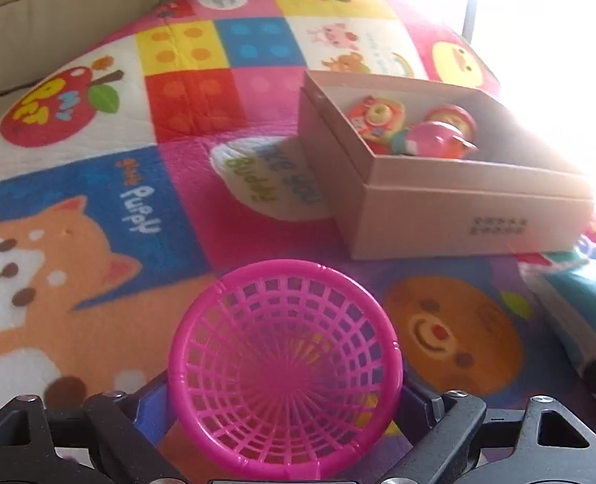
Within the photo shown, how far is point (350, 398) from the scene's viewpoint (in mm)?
112

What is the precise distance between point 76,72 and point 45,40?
731mm

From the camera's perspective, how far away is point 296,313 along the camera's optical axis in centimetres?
12.2

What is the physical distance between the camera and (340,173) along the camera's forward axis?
0.24 meters

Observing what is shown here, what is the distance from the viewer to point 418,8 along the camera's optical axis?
1.927ft

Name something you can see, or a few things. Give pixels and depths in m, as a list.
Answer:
- patchwork cartoon blanket [81,226]: 0.245 m
- toy strainer basket [287,368]: 0.119 m

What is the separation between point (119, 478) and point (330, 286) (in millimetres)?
80

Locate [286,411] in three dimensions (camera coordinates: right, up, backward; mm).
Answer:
(-3, -52, -113)

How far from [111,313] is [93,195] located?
13.2 centimetres

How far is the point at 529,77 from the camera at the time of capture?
196.7 centimetres

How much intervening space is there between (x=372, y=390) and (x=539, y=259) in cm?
21.4

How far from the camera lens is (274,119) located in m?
0.41

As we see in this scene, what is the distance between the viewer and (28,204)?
10.39 inches

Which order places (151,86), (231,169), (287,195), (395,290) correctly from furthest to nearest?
1. (151,86)
2. (231,169)
3. (287,195)
4. (395,290)

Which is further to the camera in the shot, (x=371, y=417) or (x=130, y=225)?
(x=130, y=225)

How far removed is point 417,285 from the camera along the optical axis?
0.723 feet

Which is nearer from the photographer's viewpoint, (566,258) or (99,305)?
(99,305)

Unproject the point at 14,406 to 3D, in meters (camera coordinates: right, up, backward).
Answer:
(-0.072, -0.040, -0.074)
